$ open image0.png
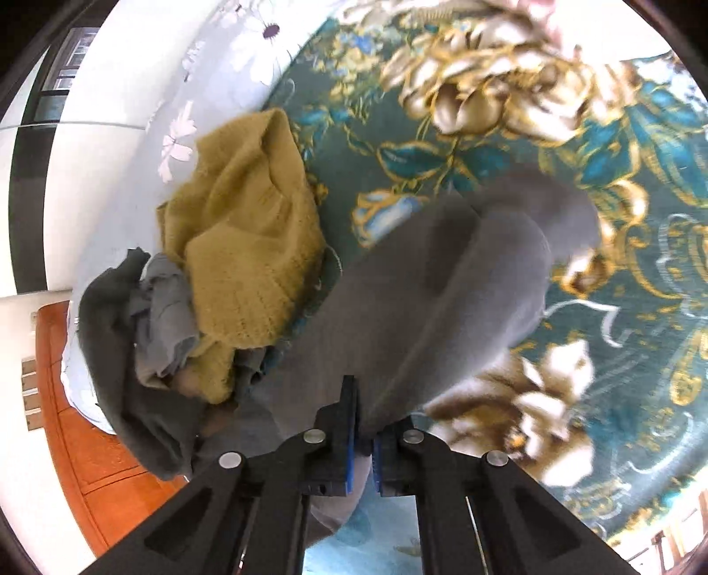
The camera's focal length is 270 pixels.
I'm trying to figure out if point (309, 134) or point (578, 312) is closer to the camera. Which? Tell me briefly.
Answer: Point (578, 312) is closest.
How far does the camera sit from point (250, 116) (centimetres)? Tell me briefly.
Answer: It's roughly 27 centimeters from the lens.
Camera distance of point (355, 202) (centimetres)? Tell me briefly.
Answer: 24 centimeters from the camera.
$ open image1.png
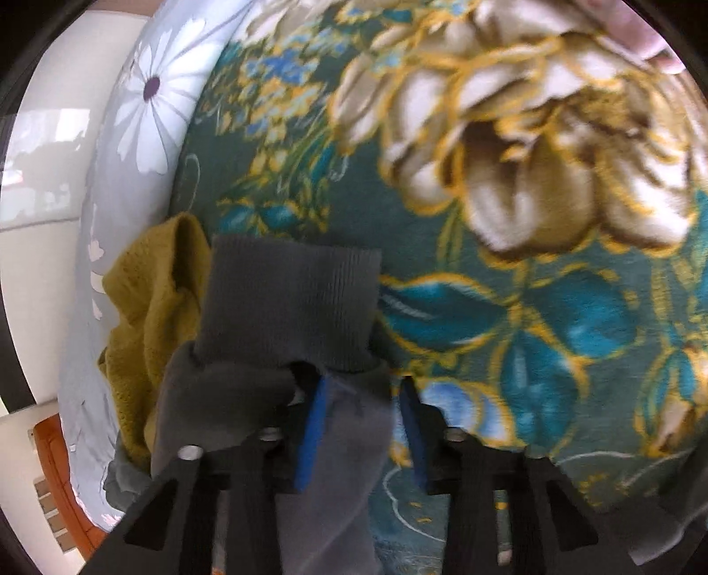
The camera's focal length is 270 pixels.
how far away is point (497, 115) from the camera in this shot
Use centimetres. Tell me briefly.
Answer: The camera is 9 centimeters from point (497, 115).
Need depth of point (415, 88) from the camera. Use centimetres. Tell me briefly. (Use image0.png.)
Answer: Roughly 19 centimeters.
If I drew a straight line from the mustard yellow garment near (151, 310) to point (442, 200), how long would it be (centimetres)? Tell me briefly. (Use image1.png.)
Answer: My estimate is 23 centimeters.
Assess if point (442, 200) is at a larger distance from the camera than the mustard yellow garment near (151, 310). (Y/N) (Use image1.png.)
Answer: N
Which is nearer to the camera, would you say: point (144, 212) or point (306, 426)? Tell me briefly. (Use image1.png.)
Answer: Closer: point (306, 426)
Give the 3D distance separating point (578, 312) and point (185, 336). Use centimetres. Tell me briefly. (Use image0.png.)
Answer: Around 34 centimeters.
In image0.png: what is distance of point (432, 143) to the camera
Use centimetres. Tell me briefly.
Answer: About 19 centimeters from the camera.
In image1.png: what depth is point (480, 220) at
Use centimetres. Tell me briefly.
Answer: Maybe 10 centimeters.
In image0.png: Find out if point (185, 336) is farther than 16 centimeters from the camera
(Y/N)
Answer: Y
